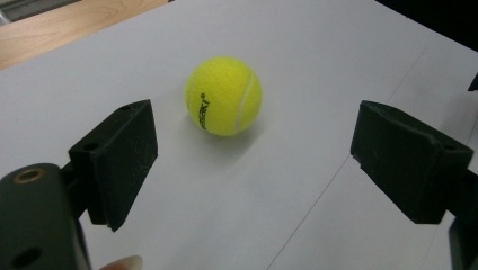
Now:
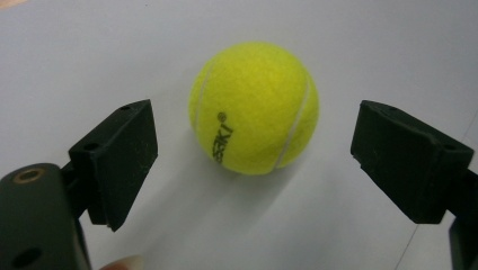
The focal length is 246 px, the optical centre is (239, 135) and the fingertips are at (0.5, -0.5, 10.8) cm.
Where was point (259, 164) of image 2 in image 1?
[226, 124]
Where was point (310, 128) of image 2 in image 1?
[254, 102]
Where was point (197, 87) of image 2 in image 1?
[189, 82]
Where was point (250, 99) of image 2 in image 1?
[217, 85]
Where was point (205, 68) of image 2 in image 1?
[193, 72]
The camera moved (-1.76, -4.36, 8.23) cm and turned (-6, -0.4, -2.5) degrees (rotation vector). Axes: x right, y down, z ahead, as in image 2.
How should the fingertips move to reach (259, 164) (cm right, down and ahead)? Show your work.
Match in image 1: (226, 124)
Lens distortion: small
With the camera's turn undone = (226, 124) rotated by (6, 0.4, 2.5) degrees = (229, 97)
Shift in y = 97 - 164 = -67 px
Pixels from centre = 97 - 135 = -38 px
Depth = (focal length * move down - pixels from centre * move ahead) / shift = (246 * (-4.36) - (-38) * 8.23) / (-67) = (-1072.56 - (-312.74)) / (-67) = -759.82 / (-67) = 11.3 cm
Right of the camera = (x - centre x) * depth / focal length = (259 - 239) * 11.3 / 246 = 0.9 cm
Down from the camera = (y - centre y) * depth / focal length = (164 - 135) * 11.3 / 246 = 1.3 cm
From the fingertips = (right, down, depth) - fingertips = (0.9, 1.3, 11.3) - (0.5, -0.5, 10.8) = (0.4, 1.8, 0.5) cm
If I closed now, would that point be between the fingertips? no
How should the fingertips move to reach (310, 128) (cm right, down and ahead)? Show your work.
Match in image 1: (254, 102)
Lens distortion: small
With the camera's turn undone = (254, 102) rotated by (6, 0.4, 2.5) degrees = (258, 76)
Shift in x = 258 - 310 = -52 px
Pixels from centre = 258 - 239 = 19 px
Depth = (focal length * move right - pixels from centre * move ahead) / shift = (246 * (-1.76) - 19 * 8.23) / (-52) = (-432.96 - 156.37) / (-52) = -589.33 / (-52) = 11.3 cm
Right of the camera = (x - centre x) * depth / focal length = (310 - 239) * 11.3 / 246 = 3.3 cm
Down from the camera = (y - centre y) * depth / focal length = (128 - 135) * 11.3 / 246 = -0.3 cm
From the fingertips = (right, down, depth) - fingertips = (3.3, -0.3, 11.3) - (0.5, -0.5, 10.8) = (2.8, 0.2, 0.5) cm
If I closed now, would that point be between the fingertips? maybe
